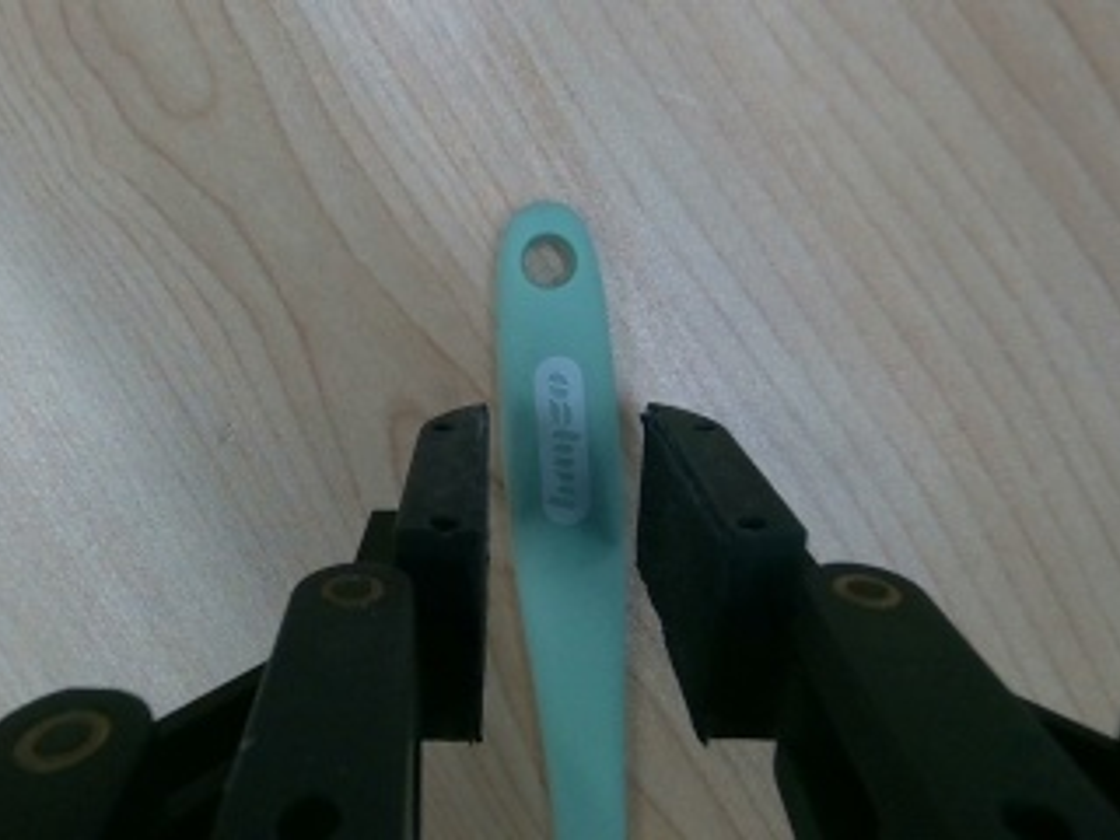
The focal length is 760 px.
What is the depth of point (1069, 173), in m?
0.116
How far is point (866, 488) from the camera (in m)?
0.122
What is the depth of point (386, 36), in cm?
11.3
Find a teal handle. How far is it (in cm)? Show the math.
Location: (568, 526)
Opposite edges: (511, 527), (626, 517)
Size in the image = √((626 - 511)² + (527 - 517)²) = 115 px
True size ≈ 1.5 cm
Depth = focal length × true size / size in the image = 760 × 1.5 / 115 = 9.9 cm
